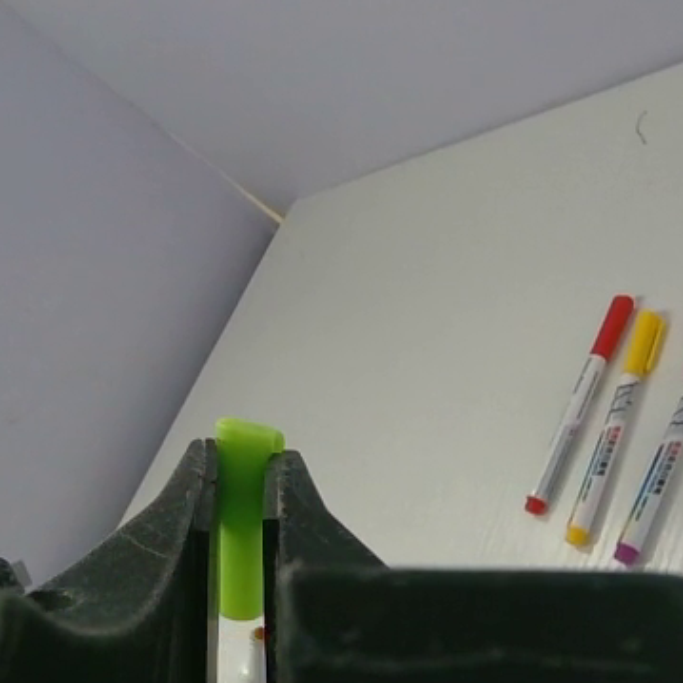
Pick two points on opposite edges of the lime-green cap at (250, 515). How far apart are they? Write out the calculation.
Physical size ≈ 3.8 cm
Edges: (250, 423), (250, 619)
Size in pixels = 619 − 423 = 196 px
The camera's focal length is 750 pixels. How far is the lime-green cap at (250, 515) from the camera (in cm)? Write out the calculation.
Distance from the camera = focal length × physical size ÷ size in pixels = 750 × 3.8 ÷ 196 = 14.5 cm
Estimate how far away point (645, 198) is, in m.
0.482
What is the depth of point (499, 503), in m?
0.438
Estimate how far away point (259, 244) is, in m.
0.973
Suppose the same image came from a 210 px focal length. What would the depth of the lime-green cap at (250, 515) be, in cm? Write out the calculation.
Distance from the camera = focal length × physical size ÷ size in pixels = 210 × 3.8 ÷ 196 = 4.1 cm
